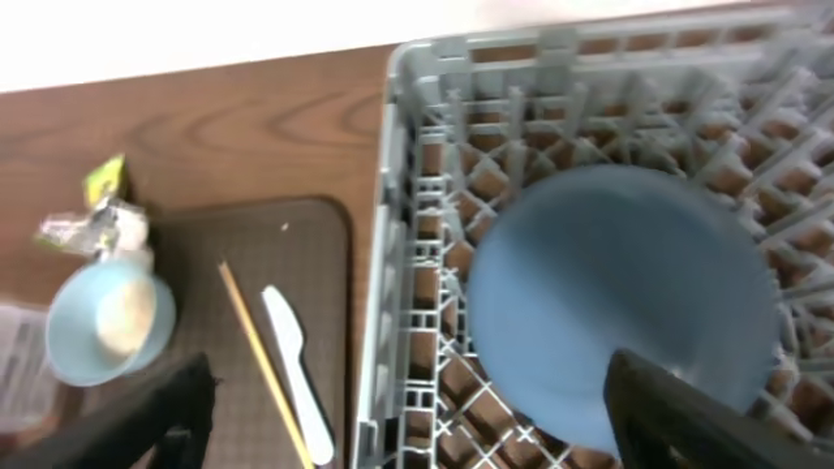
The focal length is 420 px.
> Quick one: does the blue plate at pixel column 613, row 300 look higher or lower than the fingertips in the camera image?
Higher.
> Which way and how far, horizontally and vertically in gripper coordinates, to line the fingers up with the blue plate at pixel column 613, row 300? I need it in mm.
Right by 118 millimetres and down by 69 millimetres.
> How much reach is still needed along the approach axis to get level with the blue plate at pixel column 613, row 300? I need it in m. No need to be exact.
0.14 metres.
